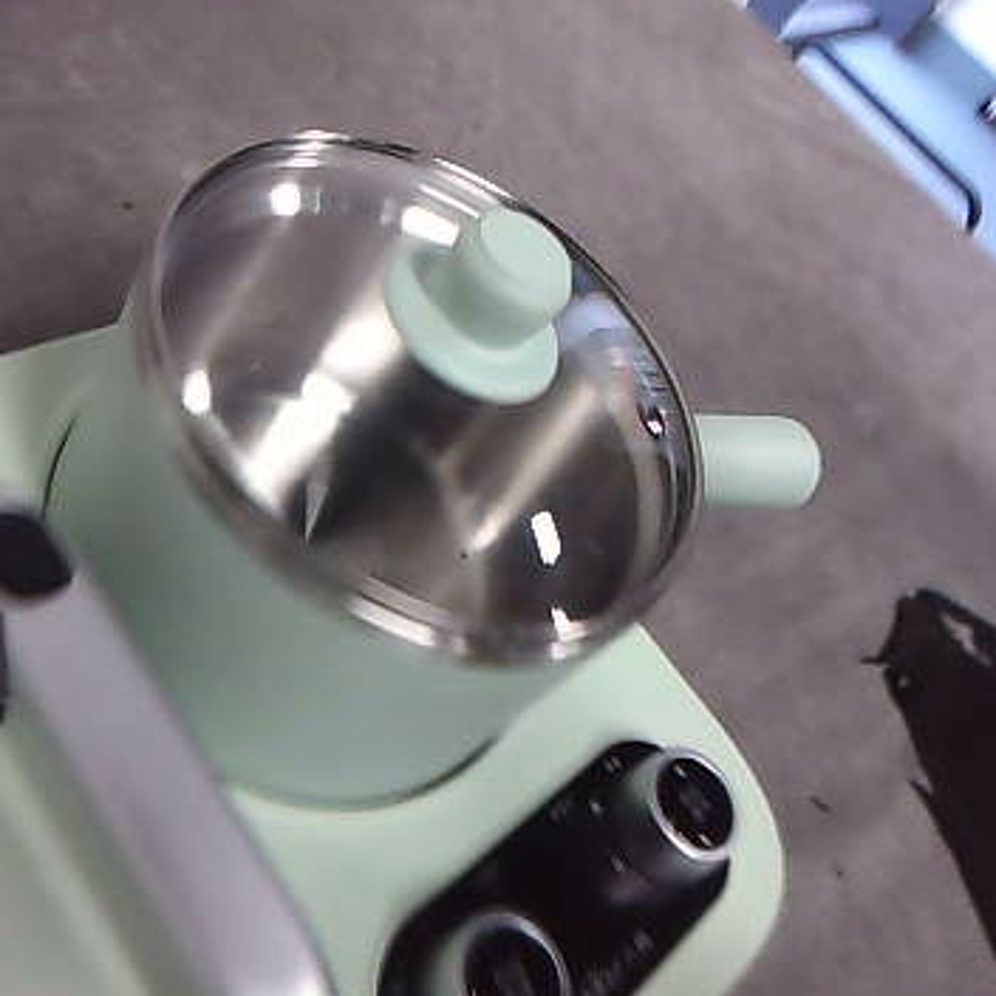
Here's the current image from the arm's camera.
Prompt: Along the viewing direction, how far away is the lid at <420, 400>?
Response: 12 inches.

